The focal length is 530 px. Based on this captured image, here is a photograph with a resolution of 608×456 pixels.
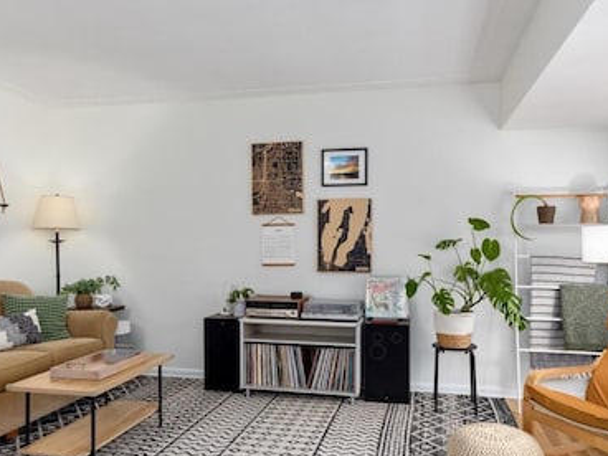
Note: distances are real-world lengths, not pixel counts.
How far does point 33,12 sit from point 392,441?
3255mm

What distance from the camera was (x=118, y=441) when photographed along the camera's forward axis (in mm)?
3194

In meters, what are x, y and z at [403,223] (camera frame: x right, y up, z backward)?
(0.83, 0.03, -4.32)

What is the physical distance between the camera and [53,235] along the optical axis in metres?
4.99

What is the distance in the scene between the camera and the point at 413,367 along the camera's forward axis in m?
4.28

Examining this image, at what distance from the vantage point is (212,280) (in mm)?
4712

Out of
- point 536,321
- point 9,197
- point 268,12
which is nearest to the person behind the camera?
point 268,12

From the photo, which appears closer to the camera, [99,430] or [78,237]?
[99,430]

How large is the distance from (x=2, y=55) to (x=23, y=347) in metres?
2.05

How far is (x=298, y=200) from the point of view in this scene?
14.9 ft

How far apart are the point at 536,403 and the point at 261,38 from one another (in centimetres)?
275

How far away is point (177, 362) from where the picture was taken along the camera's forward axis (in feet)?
15.7

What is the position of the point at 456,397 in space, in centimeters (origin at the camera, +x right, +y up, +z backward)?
(120, -133, -410)

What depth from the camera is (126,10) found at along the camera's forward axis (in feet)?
9.74

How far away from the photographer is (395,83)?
422 centimetres

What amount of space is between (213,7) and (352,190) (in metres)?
1.98

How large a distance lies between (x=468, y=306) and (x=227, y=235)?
7.02 ft

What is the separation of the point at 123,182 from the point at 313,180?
5.86 feet

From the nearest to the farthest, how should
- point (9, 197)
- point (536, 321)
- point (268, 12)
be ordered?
point (268, 12)
point (536, 321)
point (9, 197)

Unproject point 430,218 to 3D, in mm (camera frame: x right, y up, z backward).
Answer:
(1032, 72, -4274)

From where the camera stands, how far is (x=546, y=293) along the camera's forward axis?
3.89 m

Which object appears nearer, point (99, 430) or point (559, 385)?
point (99, 430)
